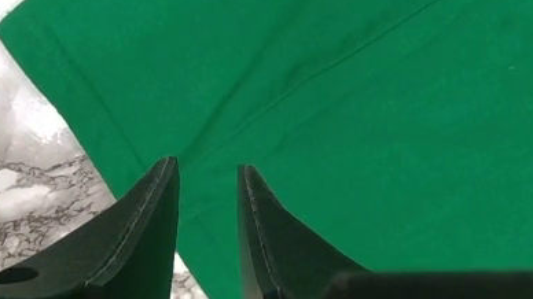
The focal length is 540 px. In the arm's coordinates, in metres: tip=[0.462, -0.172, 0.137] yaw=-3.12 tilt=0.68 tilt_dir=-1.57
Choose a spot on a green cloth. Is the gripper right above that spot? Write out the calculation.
Green cloth: at (392, 6)
Where the gripper would land: (210, 103)
Offset right in the picture ~ 0.085 m
Offset up in the picture ~ 0.045 m
Picture right, in the arm's axes = (cos(yaw), sin(yaw)) = (cos(-3.12), sin(-3.12)) = (-1.000, -0.022)
Picture up, in the arm's axes = (-sin(yaw), cos(yaw)) = (0.022, -1.000)
Move = offset right * picture right + offset up * picture up = 0.085 * (-1.000, -0.022) + 0.045 * (0.022, -1.000) = (-0.084, -0.047) m
Target = tip + move = (0.462, -0.172) + (-0.084, -0.047) = (0.378, -0.219) m
Distance to move = sqrt((-0.084)**2 + (-0.047)**2) = 0.096 m
Lined up (within 0.02 m)? 0.096 >= 0.02, so no
